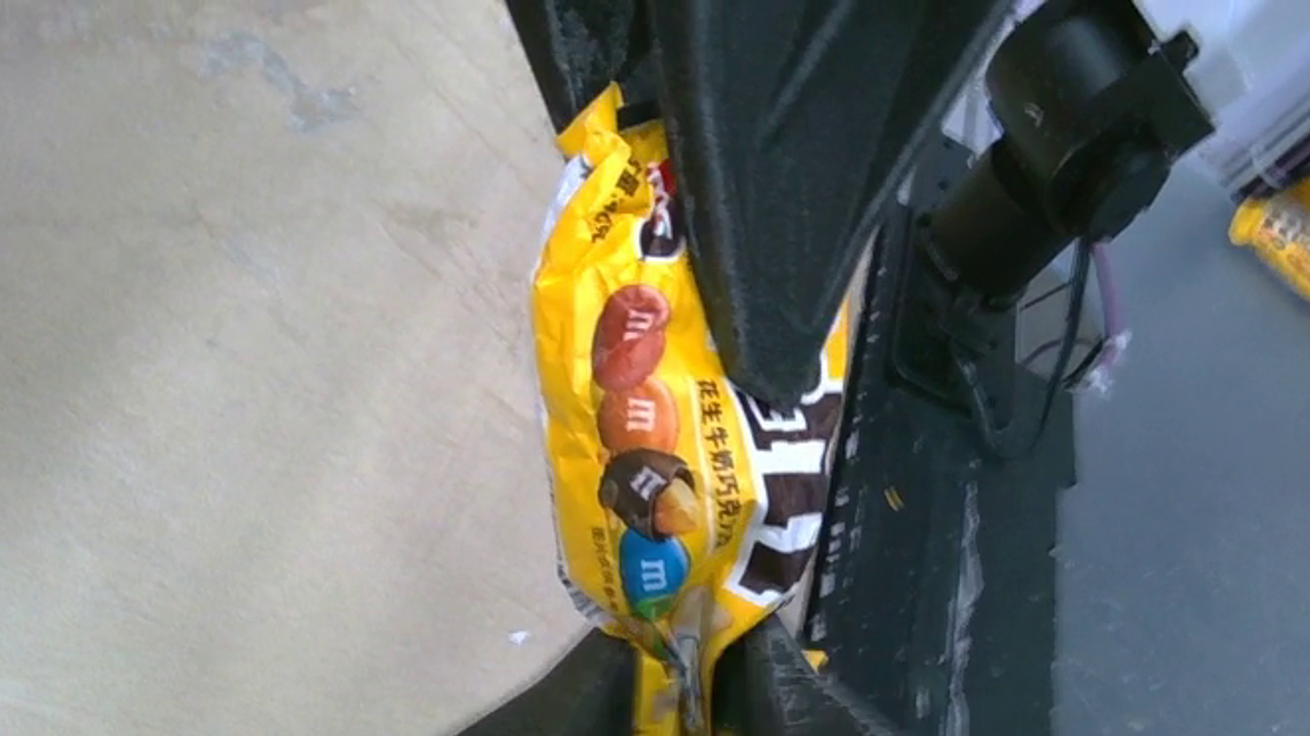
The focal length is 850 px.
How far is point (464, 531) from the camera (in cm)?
28.3
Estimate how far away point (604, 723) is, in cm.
10.7
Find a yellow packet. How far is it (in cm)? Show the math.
Position in the image: (685, 469)
Edge pixels: (552, 487), (827, 457)
Apparent span = √((827 - 552)² + (487 - 457)²) = 277 px
True span ≈ 4.1 cm
Distance = focal length · true span / apparent span = 850 · 4.1 / 277 = 12.6 cm
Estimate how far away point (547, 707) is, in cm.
9.6
